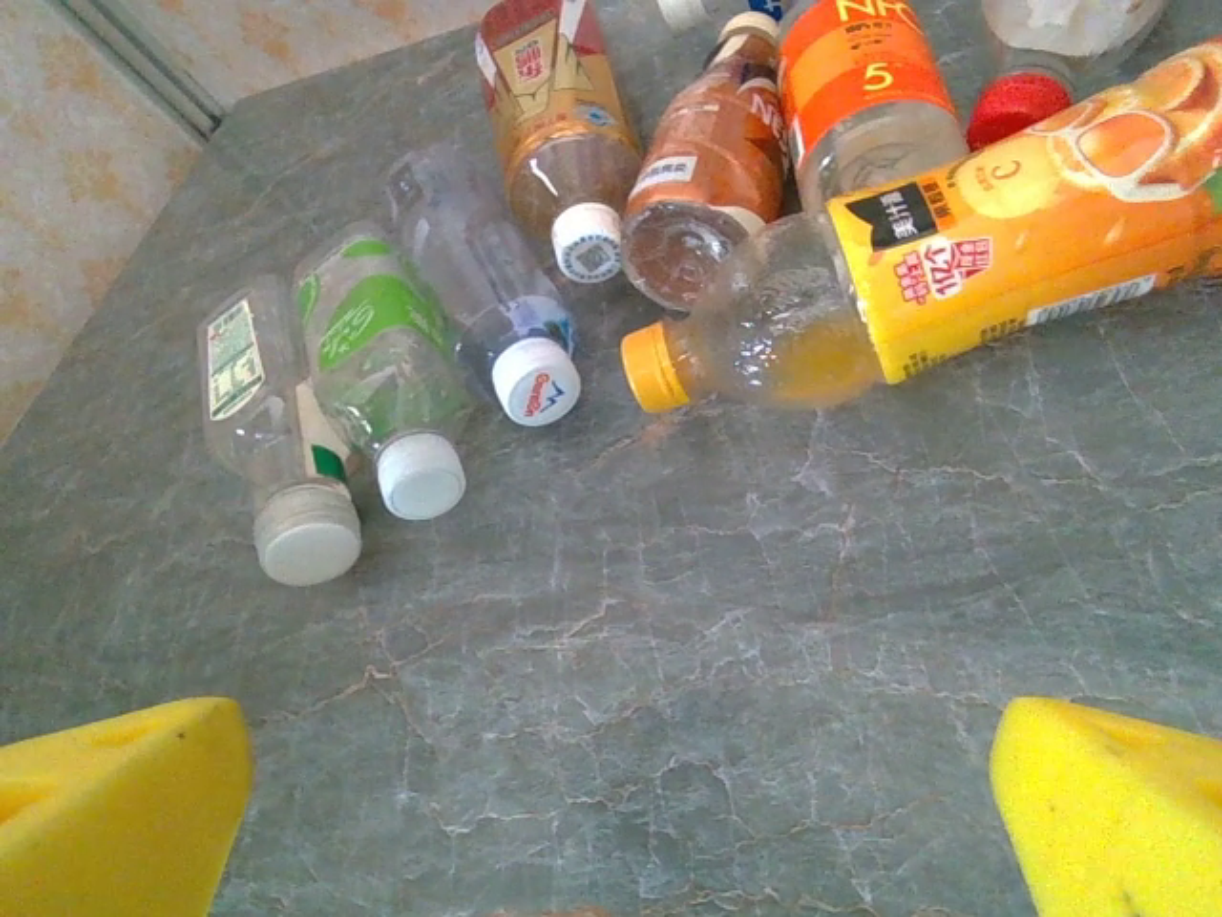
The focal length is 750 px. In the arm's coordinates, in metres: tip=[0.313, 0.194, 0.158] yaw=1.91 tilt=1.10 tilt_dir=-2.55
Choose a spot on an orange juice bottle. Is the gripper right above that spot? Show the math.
Orange juice bottle: pixel (995, 241)
Where the gripper would land: (851, 844)
Gap right in the image: about 0.076 m
Gap up in the image: about 0.141 m
Image right, in the arm's axes = (cos(yaw), sin(yaw)) = (cos(1.91), sin(1.91)) = (-0.333, 0.943)
Image up, in the arm's axes = (-sin(yaw), cos(yaw)) = (-0.943, -0.333)
Move = gap right * image right + gap up * image up = 0.076 * (-0.333, 0.943) + 0.141 * (-0.943, -0.333) = (-0.158, 0.025) m
New position = tip + move = (0.313, 0.194) + (-0.158, 0.025) = (0.155, 0.219) m
Distance to move = sqrt((-0.158)^2 + 0.025^2) = 0.160 m
Lined up (within 0.02 m)? 0.160 >= 0.02, so no
